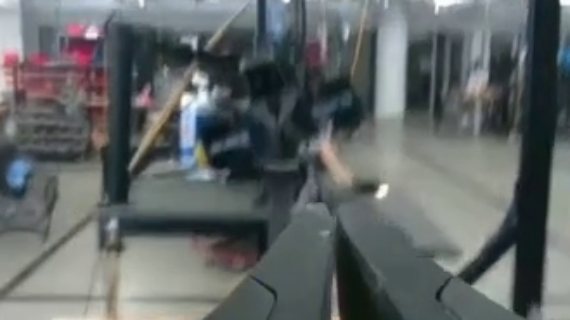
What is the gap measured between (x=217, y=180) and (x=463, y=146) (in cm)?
397.2

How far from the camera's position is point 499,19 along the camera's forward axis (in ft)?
14.741

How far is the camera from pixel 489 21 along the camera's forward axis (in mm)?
4508

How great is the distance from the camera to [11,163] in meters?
3.990

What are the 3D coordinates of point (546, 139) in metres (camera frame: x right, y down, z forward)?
(0.334, -0.027, 0.717)

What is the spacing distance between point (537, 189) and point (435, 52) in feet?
13.471

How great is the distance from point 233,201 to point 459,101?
12.875ft

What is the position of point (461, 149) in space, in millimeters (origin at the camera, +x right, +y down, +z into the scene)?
(1516, -93, 4832)

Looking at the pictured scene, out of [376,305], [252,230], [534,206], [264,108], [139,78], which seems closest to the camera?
[376,305]

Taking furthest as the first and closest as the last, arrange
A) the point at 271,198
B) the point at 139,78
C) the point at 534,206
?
the point at 139,78, the point at 271,198, the point at 534,206

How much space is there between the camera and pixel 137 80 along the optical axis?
122.0cm

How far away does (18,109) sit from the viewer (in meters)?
4.464

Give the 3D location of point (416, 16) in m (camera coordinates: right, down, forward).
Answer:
(1.074, -1.179, 4.541)

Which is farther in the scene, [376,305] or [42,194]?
[42,194]

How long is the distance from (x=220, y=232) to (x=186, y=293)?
5.506 ft

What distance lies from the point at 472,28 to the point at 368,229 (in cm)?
482.1

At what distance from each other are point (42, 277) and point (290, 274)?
10.517ft

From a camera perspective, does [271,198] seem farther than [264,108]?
No

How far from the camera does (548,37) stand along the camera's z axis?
68.3 centimetres

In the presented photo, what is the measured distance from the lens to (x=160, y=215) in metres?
1.158

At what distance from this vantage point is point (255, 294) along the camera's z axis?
0.231 ft

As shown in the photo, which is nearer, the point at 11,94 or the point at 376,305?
the point at 376,305

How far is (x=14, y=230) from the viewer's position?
11.739 feet
